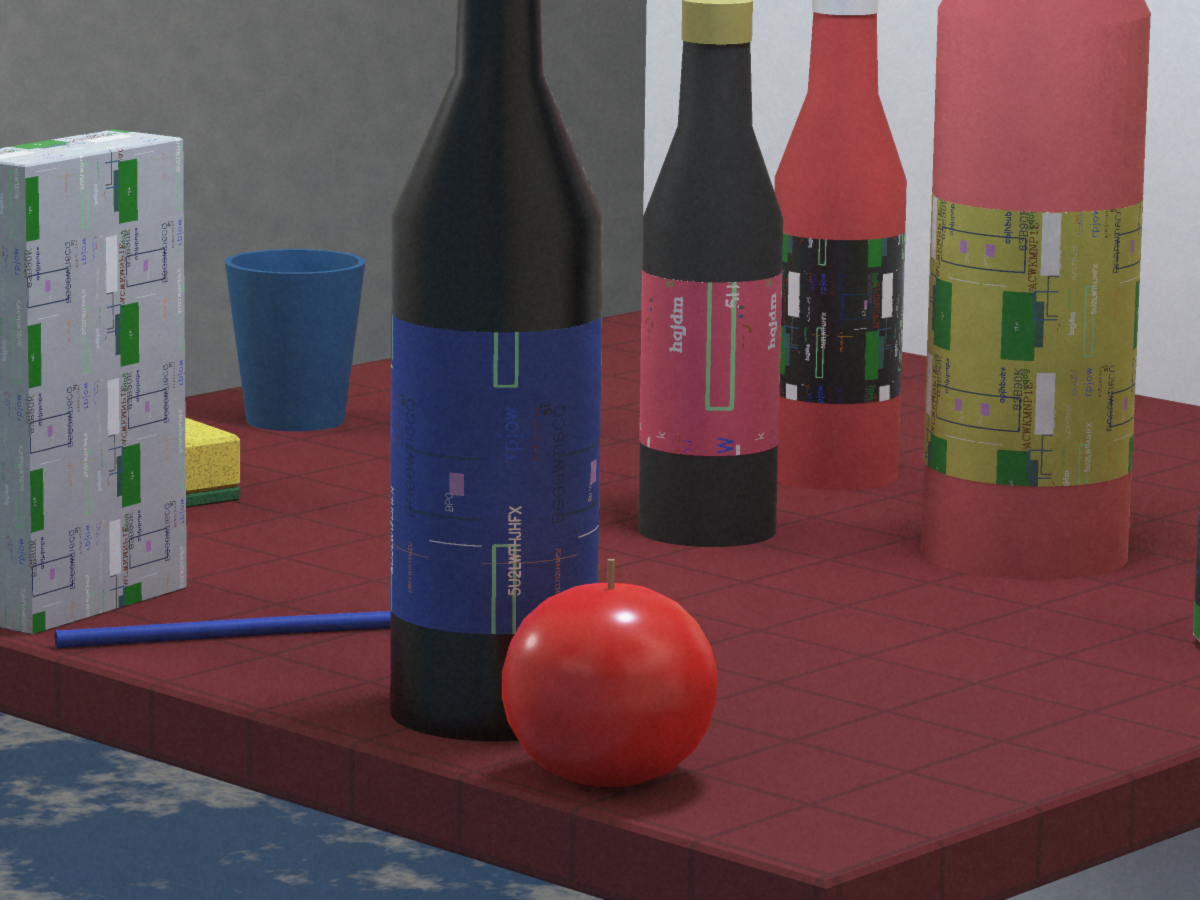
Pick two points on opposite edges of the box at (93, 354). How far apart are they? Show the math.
Actual span ≈ 19.2 cm
Endpoints: (93, 133), (93, 616)
Span in pixels = 616 - 133 = 483 px
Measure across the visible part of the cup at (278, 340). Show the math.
Actual span ≈ 5.6 cm
Endpoints: (236, 340), (354, 340)
Span in pixels = 354 - 236 = 118 px
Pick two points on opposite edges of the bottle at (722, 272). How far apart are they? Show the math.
Actual span ≈ 5.9 cm
Endpoints: (642, 271), (781, 274)
Span in pixels = √((781 - 642)² + (274 - 271)²) = 139 px
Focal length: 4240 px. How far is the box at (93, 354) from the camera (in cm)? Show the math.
Distance = focal length × actual span / span in pixels = 4240 × 19.2 / 483 = 168.5 cm
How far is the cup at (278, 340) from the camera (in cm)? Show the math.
Distance = focal length × actual span / span in pixels = 4240 × 5.6 / 118 = 201.2 cm
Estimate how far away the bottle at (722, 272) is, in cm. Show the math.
Distance = focal length × actual span / span in pixels = 4240 × 5.9 / 139 = 180.0 cm
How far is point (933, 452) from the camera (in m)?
1.785
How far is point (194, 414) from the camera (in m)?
2.062
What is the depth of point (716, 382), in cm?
179.9
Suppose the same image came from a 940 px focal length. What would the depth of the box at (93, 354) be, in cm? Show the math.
Distance = focal length × actual span / span in pixels = 940 × 19.2 / 483 = 37.4 cm
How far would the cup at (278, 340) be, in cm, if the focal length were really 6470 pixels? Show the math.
Distance = focal length × actual span / span in pixels = 6470 × 5.6 / 118 = 307.1 cm
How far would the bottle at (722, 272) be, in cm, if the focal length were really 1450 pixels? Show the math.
Distance = focal length × actual span / span in pixels = 1450 × 5.9 / 139 = 61.5 cm
